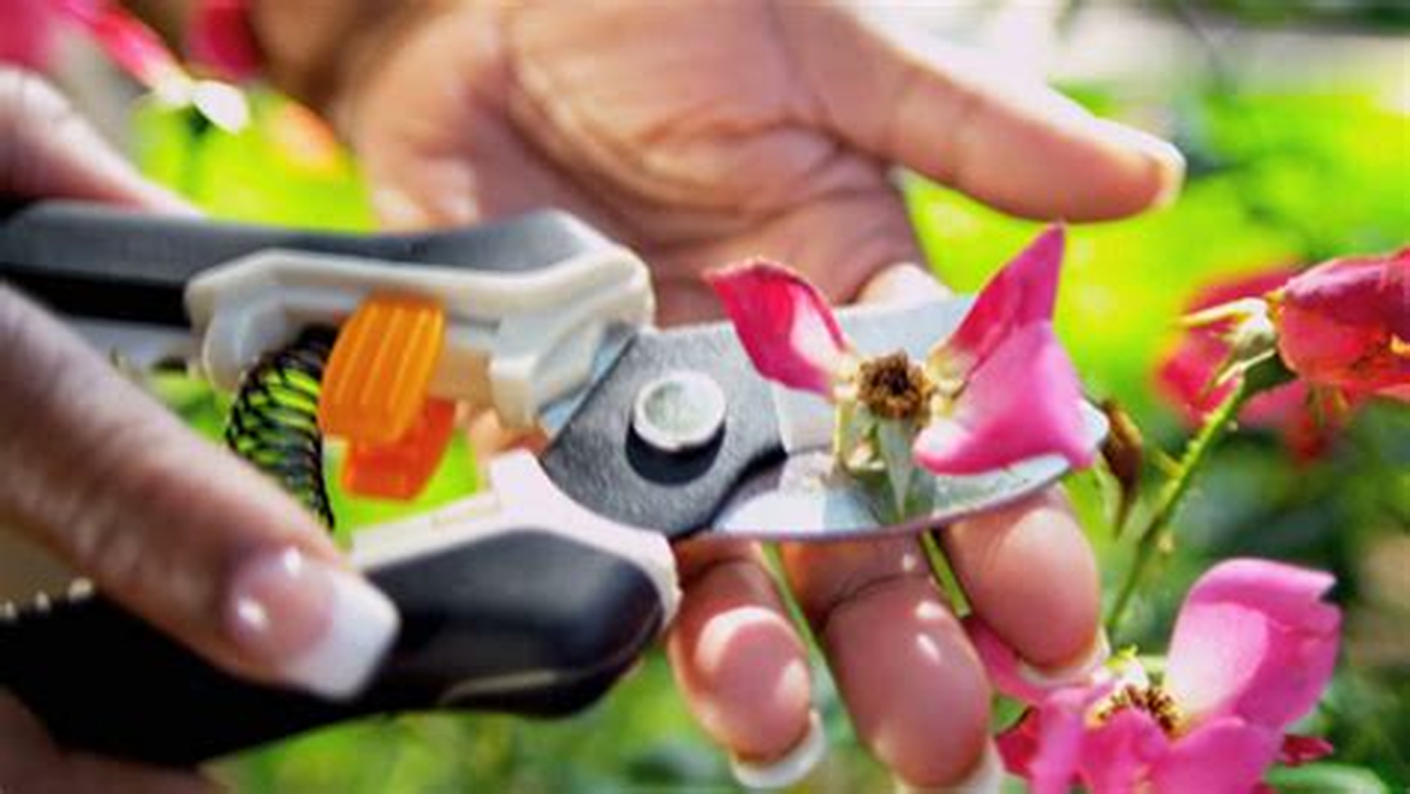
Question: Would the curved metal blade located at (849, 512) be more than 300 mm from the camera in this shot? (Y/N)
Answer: Y

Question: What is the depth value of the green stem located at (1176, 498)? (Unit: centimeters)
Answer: 46.8 cm

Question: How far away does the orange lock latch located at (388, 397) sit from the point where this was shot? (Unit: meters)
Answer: 0.468 m

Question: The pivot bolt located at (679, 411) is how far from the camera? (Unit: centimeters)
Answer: 47.8 cm

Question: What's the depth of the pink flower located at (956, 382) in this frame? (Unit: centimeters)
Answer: 46.1 cm

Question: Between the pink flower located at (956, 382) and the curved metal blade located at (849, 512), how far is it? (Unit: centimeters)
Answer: 2.2 cm

